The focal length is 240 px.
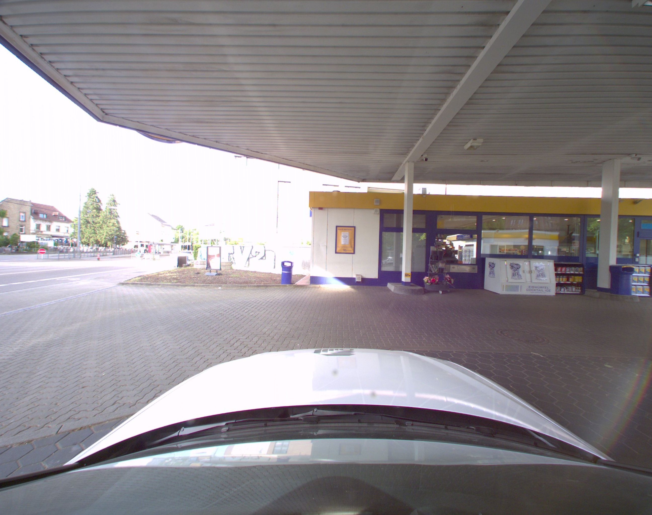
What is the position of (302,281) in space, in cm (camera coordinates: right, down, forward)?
(-116, 105, 1022)

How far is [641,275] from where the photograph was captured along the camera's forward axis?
855 cm

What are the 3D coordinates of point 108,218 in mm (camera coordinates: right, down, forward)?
(-58236, -9595, 63821)

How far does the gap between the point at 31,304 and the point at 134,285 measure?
11.1ft

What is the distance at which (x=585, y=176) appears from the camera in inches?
392

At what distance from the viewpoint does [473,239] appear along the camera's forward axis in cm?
924

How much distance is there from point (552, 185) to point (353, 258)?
9.34 metres

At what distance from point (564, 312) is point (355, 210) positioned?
665 cm

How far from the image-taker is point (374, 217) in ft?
30.6

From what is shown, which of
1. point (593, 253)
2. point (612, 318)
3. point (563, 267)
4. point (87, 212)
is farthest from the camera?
point (87, 212)

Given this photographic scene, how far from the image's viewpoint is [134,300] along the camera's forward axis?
304 inches

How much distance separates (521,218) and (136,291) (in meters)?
15.9

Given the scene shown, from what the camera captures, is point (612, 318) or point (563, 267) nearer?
point (612, 318)

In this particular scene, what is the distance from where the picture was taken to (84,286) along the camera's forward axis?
10.9 metres

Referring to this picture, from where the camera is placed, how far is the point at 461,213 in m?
9.18

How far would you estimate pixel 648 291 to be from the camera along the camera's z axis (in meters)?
8.56

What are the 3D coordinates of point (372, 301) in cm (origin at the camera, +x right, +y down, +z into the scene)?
(119, 129, 699)

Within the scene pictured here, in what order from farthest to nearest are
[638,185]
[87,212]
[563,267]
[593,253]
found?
[87,212], [638,185], [593,253], [563,267]

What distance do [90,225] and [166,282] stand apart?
75243 millimetres

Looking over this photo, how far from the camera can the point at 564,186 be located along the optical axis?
1051 cm

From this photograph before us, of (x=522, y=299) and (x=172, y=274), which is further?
(x=172, y=274)

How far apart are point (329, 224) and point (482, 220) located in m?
7.04

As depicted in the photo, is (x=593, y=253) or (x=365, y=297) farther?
(x=593, y=253)
